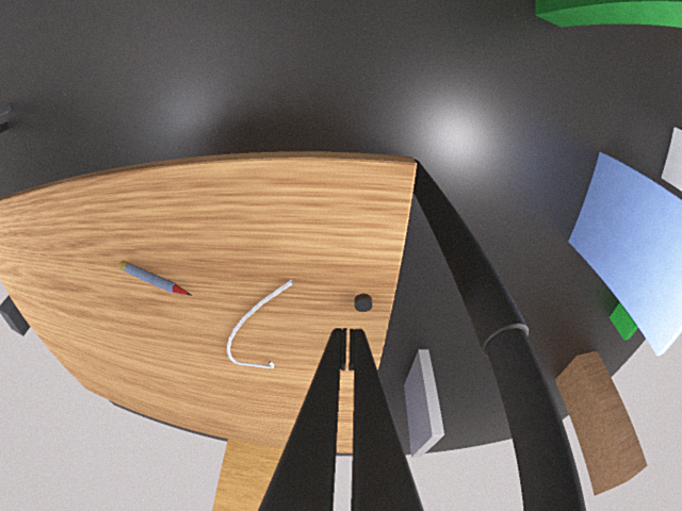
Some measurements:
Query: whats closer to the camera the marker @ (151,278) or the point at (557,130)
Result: the marker @ (151,278)
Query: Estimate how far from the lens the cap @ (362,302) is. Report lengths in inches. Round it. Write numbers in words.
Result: fourteen inches
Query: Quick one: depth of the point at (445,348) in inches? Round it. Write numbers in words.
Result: seventy-four inches
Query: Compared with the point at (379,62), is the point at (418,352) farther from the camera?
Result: yes
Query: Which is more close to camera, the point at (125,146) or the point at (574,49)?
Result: the point at (574,49)
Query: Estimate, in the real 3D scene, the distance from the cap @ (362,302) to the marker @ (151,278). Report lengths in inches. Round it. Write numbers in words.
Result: twelve inches
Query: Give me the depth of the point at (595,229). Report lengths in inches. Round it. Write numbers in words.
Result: forty-two inches
